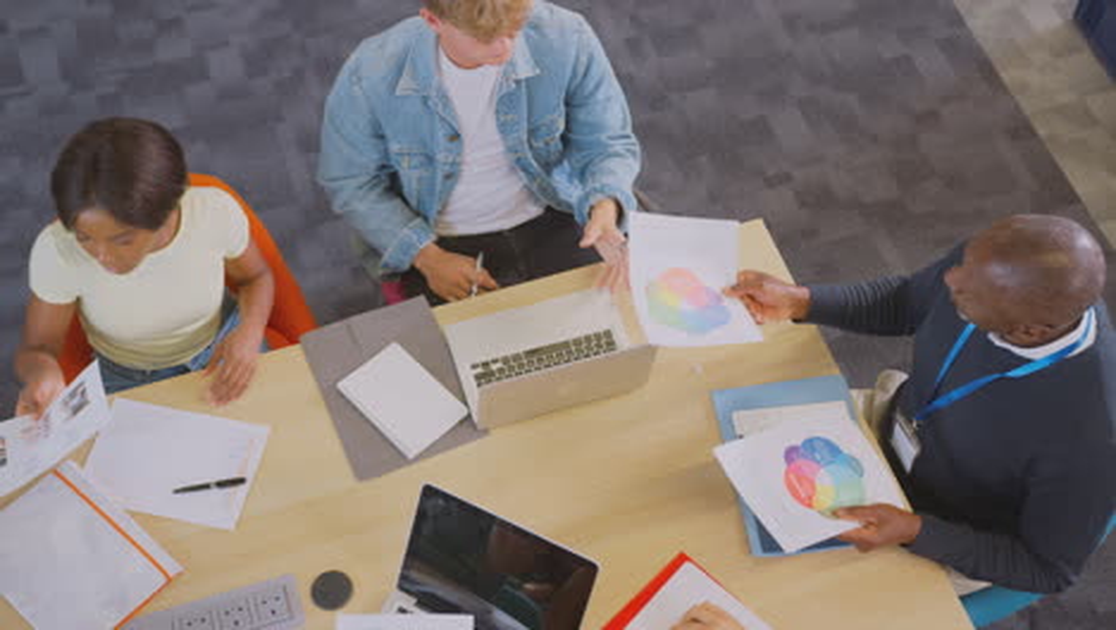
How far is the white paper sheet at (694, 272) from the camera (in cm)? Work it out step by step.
Edge pixels: (630, 215), (761, 340)
True span ≈ 33.5 cm
Apparent span = sqrt((761 - 630)^2 + (340 - 215)^2) = 181 px
Focal length ≈ 960 px
Distance from the camera = focal length * true span / apparent span = 960 * 33.5 / 181 = 177.7 cm
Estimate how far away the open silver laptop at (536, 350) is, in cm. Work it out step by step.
Edge pixels: (465, 398), (655, 347)
True span ≈ 35.9 cm
Apparent span = sqrt((655 - 465)^2 + (398 - 347)^2) = 197 px
Distance from the camera = focal length * true span / apparent span = 960 * 35.9 / 197 = 174.9 cm
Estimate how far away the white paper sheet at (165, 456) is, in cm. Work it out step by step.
Edge pixels: (91, 448), (253, 480)
True span ≈ 28.8 cm
Apparent span = sqrt((253 - 91)^2 + (480 - 448)^2) = 165 px
Distance from the camera = focal length * true span / apparent span = 960 * 28.8 / 165 = 167.6 cm
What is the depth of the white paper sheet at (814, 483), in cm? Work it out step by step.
Edge pixels: (749, 509), (875, 449)
True span ≈ 24.0 cm
Apparent span = sqrt((875 - 749)^2 + (509 - 449)^2) = 140 px
Distance from the camera = focal length * true span / apparent span = 960 * 24.0 / 140 = 164.6 cm
